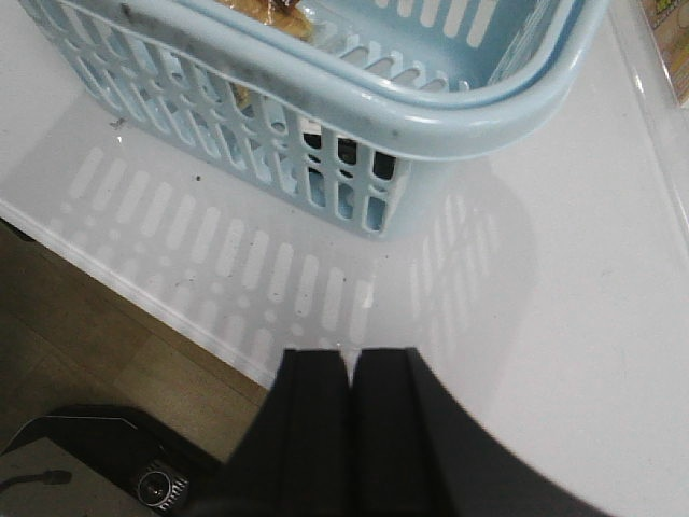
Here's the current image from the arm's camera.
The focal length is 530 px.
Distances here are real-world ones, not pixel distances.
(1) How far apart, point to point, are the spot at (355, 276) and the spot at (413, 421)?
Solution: 26.6 centimetres
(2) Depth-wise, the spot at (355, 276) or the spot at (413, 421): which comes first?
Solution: the spot at (413, 421)
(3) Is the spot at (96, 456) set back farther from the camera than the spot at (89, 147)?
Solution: yes
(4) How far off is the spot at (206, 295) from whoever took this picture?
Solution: 34.4 centimetres
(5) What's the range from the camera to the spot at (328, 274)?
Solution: 35.4 centimetres
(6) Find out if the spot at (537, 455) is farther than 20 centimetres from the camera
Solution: yes
